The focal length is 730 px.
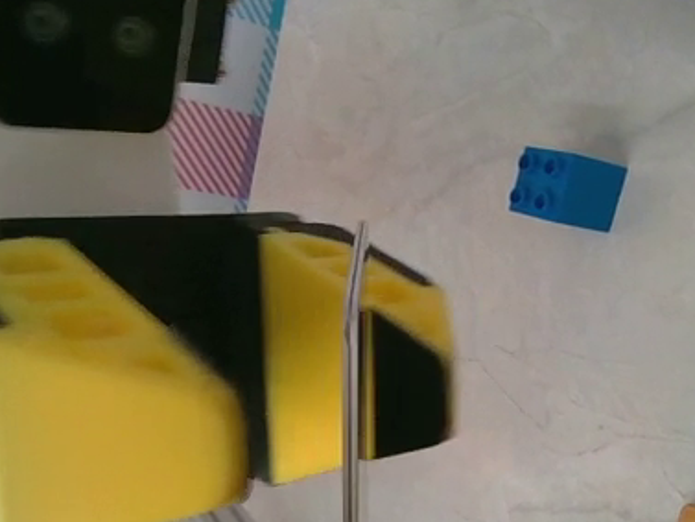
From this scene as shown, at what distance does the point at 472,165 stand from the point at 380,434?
33.5 centimetres

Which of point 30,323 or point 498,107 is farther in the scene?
point 498,107

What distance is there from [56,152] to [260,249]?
0.050 m

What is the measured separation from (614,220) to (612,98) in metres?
0.060

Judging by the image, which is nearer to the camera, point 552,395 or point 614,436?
point 614,436

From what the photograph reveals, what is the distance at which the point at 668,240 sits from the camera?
1.064 ft

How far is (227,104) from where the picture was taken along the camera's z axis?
2.461 feet

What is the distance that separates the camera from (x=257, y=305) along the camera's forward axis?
0.534 feet

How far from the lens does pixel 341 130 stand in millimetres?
581

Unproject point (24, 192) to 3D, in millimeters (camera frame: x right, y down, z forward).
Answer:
(-71, -15, 159)

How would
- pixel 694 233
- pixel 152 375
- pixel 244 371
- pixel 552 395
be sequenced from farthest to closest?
pixel 552 395
pixel 694 233
pixel 244 371
pixel 152 375

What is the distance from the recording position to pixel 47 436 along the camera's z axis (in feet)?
0.309

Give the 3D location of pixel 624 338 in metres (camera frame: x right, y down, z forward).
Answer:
(0.129, 0.036, 0.337)

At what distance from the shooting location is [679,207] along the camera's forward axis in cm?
32.2

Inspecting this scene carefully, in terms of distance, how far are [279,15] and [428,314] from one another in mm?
679

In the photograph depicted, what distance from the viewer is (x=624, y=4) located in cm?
36.3

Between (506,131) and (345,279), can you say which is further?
(506,131)

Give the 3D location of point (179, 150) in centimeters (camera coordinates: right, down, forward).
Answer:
(-16.8, -10.9, 73.5)

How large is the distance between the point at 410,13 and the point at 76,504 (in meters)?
0.479

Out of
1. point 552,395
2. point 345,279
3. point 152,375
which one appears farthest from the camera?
point 552,395

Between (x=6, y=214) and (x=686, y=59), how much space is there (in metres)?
0.293

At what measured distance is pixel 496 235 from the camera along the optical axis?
1.375 ft

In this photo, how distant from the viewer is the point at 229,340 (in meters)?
0.173
